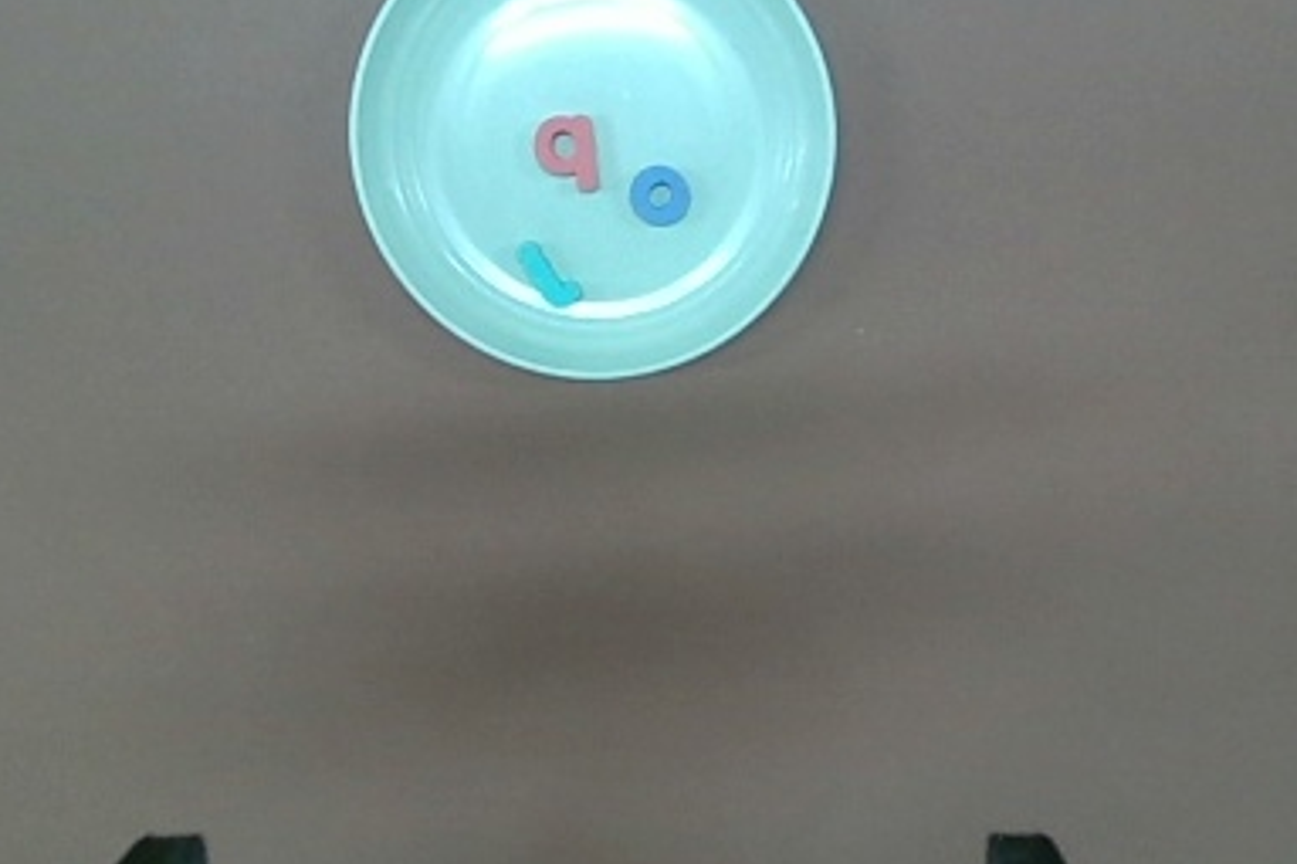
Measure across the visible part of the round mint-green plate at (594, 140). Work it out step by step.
Actual span ≈ 19.7 cm
Edge pixels: (350, 135), (834, 135)
Apparent span = 834 − 350 = 484 px
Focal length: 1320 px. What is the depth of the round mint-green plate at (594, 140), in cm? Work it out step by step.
Depth = focal length × actual span ÷ apparent span = 1320 × 19.7 ÷ 484 = 53.7 cm
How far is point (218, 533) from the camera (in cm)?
58.6
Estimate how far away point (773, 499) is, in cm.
59.3
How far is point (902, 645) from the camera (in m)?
0.609
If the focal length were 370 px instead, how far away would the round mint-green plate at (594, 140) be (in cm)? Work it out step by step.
Depth = focal length × actual span ÷ apparent span = 370 × 19.7 ÷ 484 = 15.1 cm
